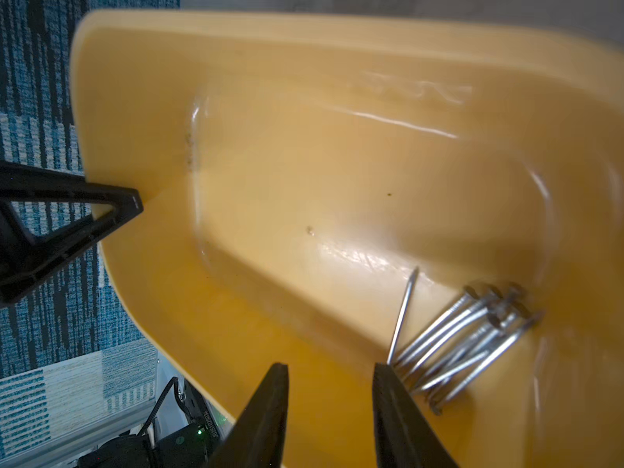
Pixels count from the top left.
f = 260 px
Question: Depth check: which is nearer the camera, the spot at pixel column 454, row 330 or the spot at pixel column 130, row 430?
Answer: The spot at pixel column 454, row 330

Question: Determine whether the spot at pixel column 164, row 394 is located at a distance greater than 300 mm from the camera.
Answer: Yes

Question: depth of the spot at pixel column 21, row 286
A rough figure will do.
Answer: 151 mm

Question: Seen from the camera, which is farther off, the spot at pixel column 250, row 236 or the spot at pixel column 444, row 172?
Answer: The spot at pixel column 250, row 236

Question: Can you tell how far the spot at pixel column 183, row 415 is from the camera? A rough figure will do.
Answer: 479 mm

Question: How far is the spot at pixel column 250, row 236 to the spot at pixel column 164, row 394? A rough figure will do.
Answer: 352 mm

